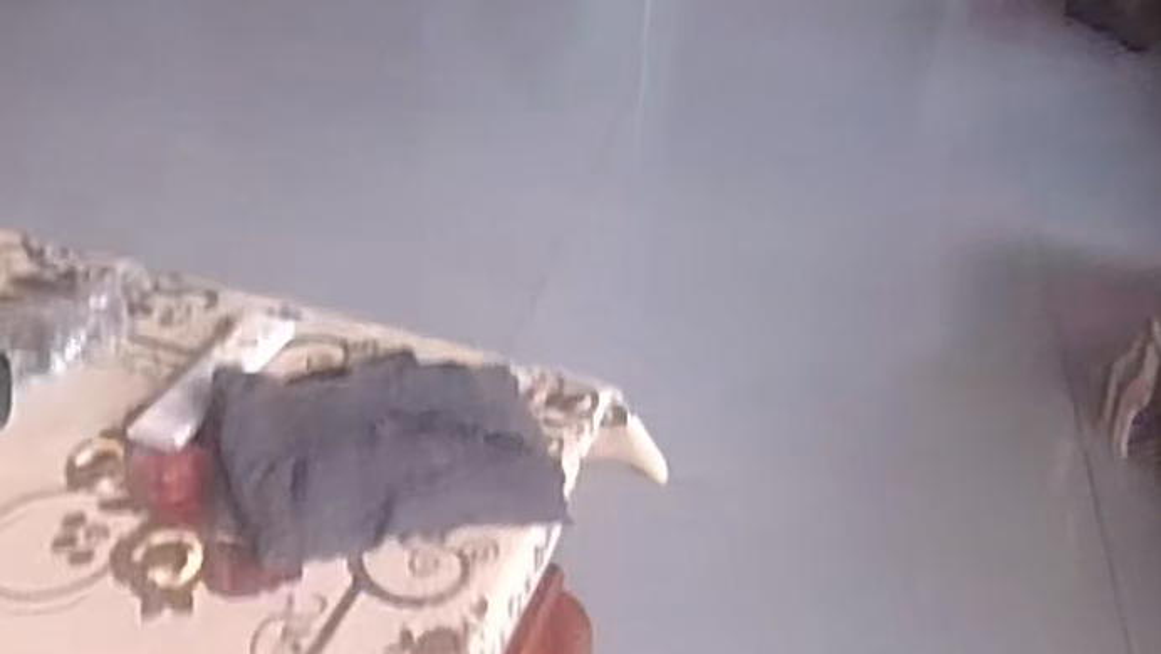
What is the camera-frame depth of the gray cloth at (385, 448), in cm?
73.4
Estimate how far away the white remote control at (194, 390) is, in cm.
79.7
